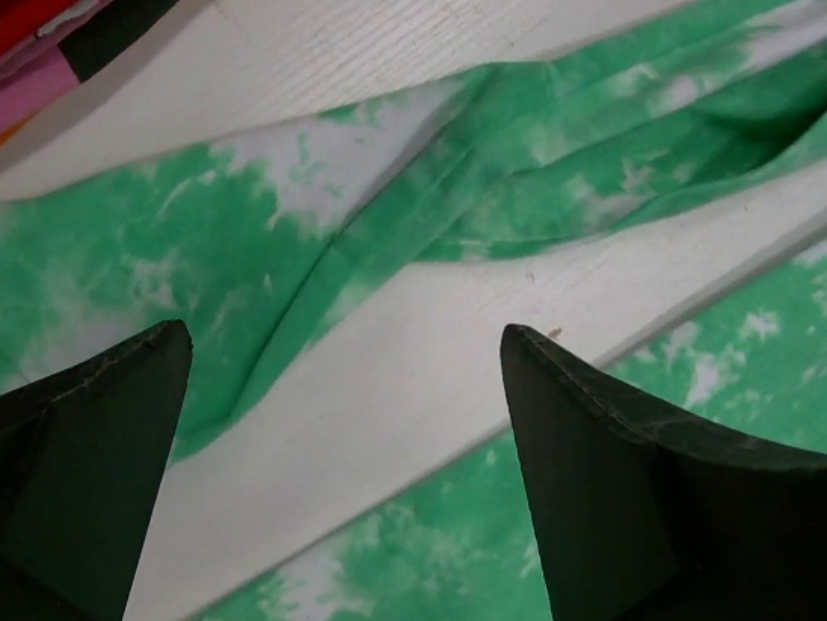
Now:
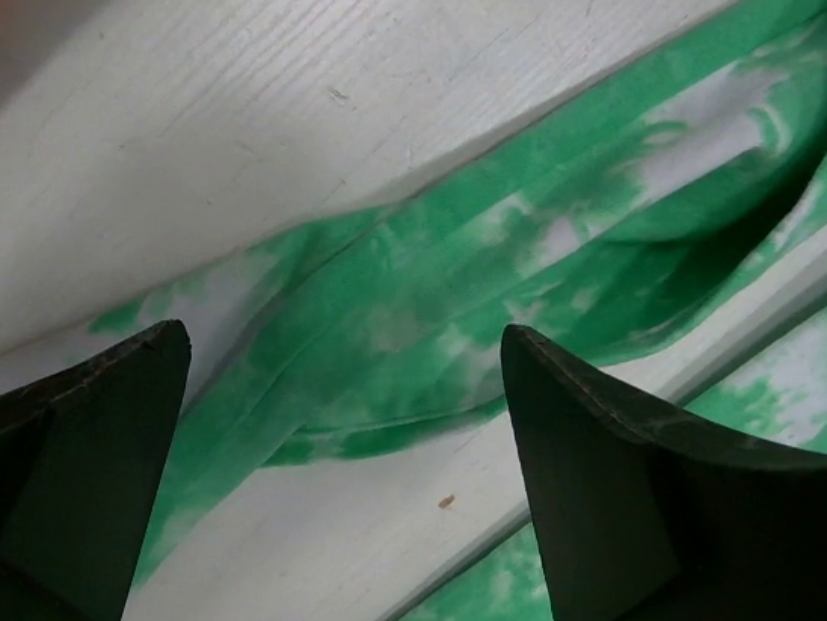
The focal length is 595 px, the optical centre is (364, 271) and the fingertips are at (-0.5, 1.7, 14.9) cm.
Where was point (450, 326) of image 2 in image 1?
[578, 173]
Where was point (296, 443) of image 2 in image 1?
[449, 245]
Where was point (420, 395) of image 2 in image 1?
[550, 224]
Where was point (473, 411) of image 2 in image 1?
[597, 232]
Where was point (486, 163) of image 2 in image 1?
[626, 36]
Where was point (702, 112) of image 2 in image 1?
[794, 19]
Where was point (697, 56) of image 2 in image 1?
out of view
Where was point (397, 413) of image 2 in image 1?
[532, 233]
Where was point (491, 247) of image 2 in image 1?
[625, 98]
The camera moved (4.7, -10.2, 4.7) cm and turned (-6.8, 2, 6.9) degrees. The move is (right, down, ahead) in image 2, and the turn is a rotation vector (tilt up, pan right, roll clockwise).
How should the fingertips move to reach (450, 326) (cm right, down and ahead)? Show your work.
Same point in image 1: (578, 173)
Lens distortion: small
With the camera's turn undone = (578, 173) rotated by (6.8, -2, -6.9) degrees = (543, 76)
Disparity in y = 76 − 326 = -250 px
Pixels from centre = 76 − 271 = -195 px
Depth = (focal length × move down − pixels from centre × move ahead) ÷ disparity = (595 × (-10.2) − (-195) × 4.7) ÷ (-250) = (-6069 − (-916.5)) ÷ (-250) = -5152.5 ÷ (-250) = 20.6 cm
Right of the camera = (x − centre x) × depth ÷ focal length = (450 − 364) × 20.6 ÷ 595 = 3.0 cm
Down from the camera = (y − centre y) × depth ÷ focal length = (326 − 271) × 20.6 ÷ 595 = 1.9 cm
Offset = (right, down, depth) − fingertips = (3.0, 1.9, 20.6) − (-0.5, 1.7, 14.9) = (3.5, 0.2, 5.7) cm
Between the fingers? no
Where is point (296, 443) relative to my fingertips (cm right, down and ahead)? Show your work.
Same point in image 1: (449, 245)
Lens distortion: small
With the camera's turn undone = (449, 245) rotated by (6.8, -2, -6.9) degrees = (421, 165)
Disparity in y = 165 − 443 = -278 px
Pixels from centre = 165 − 271 = -106 px
Depth = (focal length × move down − pixels from centre × move ahead) ÷ disparity = (595 × (-10.2) − (-106) × 4.7) ÷ (-278) = (-6069 − (-498.2)) ÷ (-278) = -5570.8 ÷ (-278) = 20.0 cm
Right of the camera = (x − centre x) × depth ÷ focal length = (296 − 364) × 20.0 ÷ 595 = -2.3 cm
Down from the camera = (y − centre y) × depth ÷ focal length = (443 − 271) × 20.0 ÷ 595 = 5.8 cm
Offset = (right, down, depth) − fingertips = (-2.3, 5.8, 20.0) − (-0.5, 1.7, 14.9) = (-1.8, 4.1, 5.1) cm
Between the fingers? no
